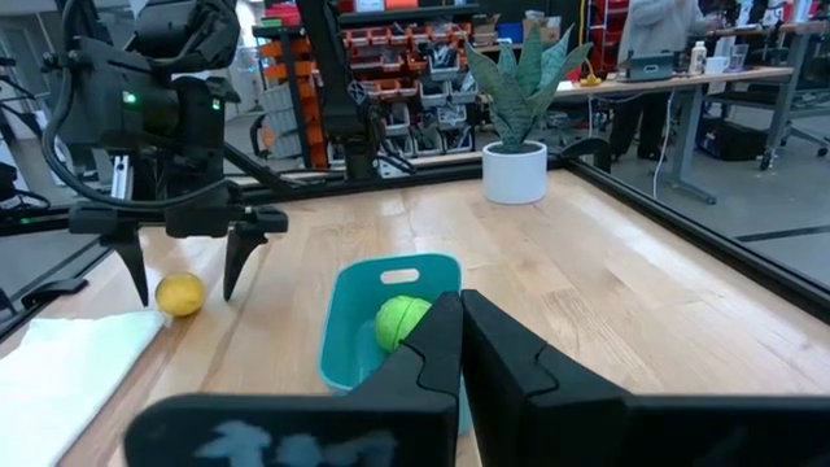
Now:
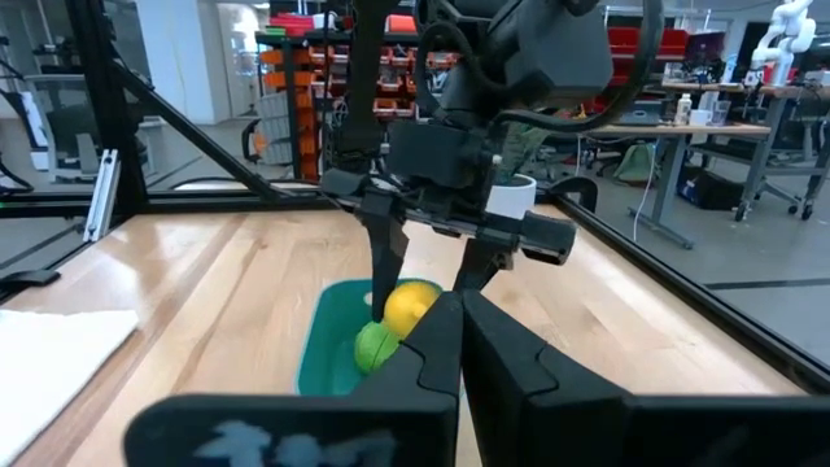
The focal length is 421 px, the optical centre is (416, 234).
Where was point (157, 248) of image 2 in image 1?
[176, 248]
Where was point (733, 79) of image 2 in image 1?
[750, 21]
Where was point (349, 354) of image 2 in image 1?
[370, 334]
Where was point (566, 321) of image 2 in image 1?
[587, 284]
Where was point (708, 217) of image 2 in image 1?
[731, 169]
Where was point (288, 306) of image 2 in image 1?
[308, 293]
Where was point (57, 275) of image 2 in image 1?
[85, 282]
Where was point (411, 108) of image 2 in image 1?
[415, 86]
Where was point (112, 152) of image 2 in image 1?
[123, 159]
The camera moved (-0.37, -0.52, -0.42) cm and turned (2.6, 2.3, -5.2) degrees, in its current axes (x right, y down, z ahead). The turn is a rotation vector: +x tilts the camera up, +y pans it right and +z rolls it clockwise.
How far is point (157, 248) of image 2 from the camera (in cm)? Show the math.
In image 1: (176, 248)
Lens distortion: small
Corrected for the turn = (176, 248) rotated by (-2.6, -2.3, 5.2) degrees = (152, 245)
Disparity in x = 152 - 157 = -5 px, too small to triangulate
Depth by eye ≈ 54.6 cm
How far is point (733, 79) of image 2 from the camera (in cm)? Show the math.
In image 1: (750, 21)
Lens distortion: small
Corrected for the turn = (750, 21) rotated by (-2.6, -2.3, 5.2) degrees = (733, 79)
Disparity in x = 733 - 733 = 0 px, too small to triangulate
Depth by eye ≈ 320.0 cm
